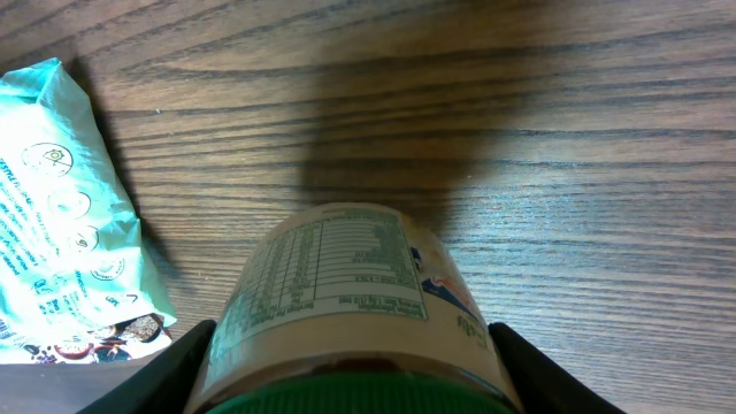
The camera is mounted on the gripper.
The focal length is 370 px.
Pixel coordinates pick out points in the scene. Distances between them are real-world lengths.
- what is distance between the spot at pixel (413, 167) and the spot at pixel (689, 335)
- 11.5 cm.
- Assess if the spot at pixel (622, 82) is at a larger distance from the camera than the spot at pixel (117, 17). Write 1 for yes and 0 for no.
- 0
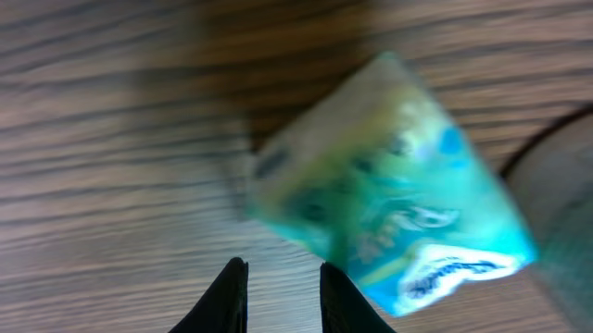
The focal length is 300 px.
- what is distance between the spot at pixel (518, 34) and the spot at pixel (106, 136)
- 11.7 cm.
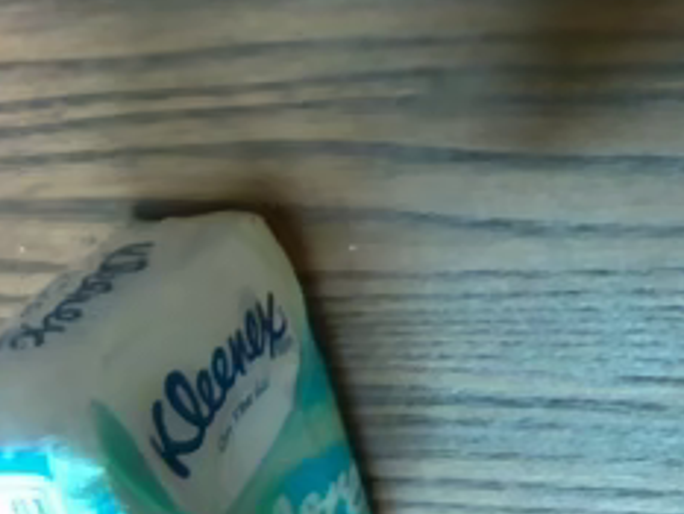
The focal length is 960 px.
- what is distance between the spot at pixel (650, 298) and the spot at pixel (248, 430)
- 5.6 cm.
